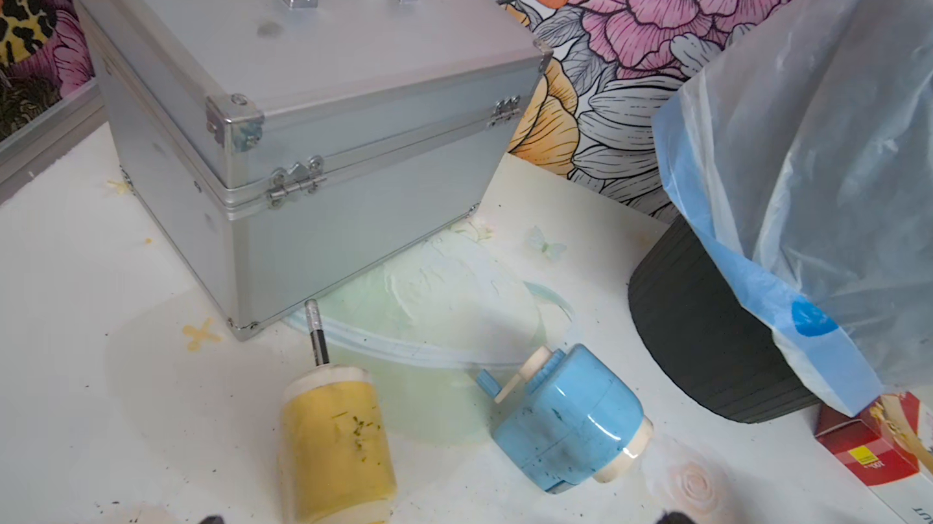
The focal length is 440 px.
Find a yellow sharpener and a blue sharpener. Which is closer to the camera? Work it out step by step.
Yellow sharpener: pixel (335, 451), depth ≈ 18.8 cm
Blue sharpener: pixel (565, 421), depth ≈ 25.5 cm
Depths: 18.8 < 25.5
Answer: yellow sharpener
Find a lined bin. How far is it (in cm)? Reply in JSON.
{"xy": [884, 155], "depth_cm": 23.4}
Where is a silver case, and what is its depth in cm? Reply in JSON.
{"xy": [298, 122], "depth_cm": 19.5}
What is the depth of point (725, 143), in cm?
31.2
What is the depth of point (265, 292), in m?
0.27
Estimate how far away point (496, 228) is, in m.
0.44
